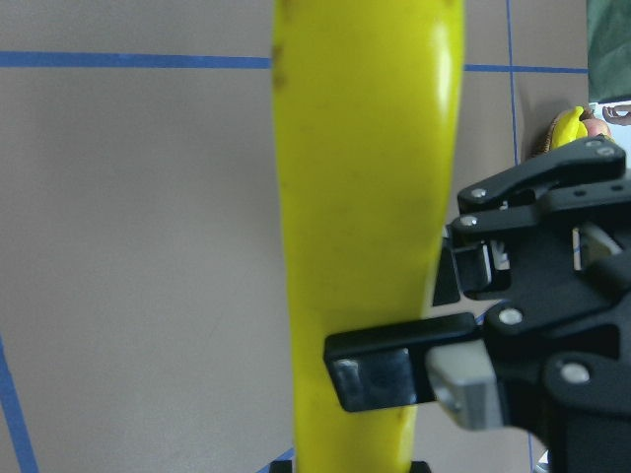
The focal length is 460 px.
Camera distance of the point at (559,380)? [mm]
Approximately 94mm.

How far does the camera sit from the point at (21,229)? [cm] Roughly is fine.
Approximately 31cm.

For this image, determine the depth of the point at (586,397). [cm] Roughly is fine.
Approximately 9cm.

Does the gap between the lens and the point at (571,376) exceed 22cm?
No.

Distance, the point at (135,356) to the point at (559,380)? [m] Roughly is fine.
Approximately 0.34m.

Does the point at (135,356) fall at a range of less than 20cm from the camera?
No.

